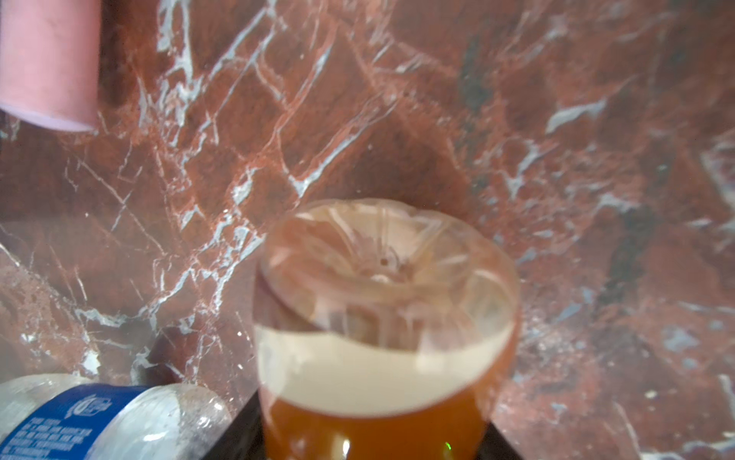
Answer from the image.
* **the spot at pixel (194,22) distance from lens (cm):** 10.2
* **the spot at pixel (86,291) distance from lens (cm):** 15.9
* **the spot at pixel (534,117) distance from lens (cm):** 7.9
* **the spot at pixel (219,70) distance from lens (cm):** 10.3
* **the spot at pixel (528,205) distance from lens (cm):** 8.4
* **the spot at pixel (657,410) distance from lens (cm):** 8.6
* **the spot at pixel (608,113) z distance from camera (cm):** 7.4
* **the spot at pixel (219,70) to the spot at pixel (528,205) straight line (cm):** 12.4
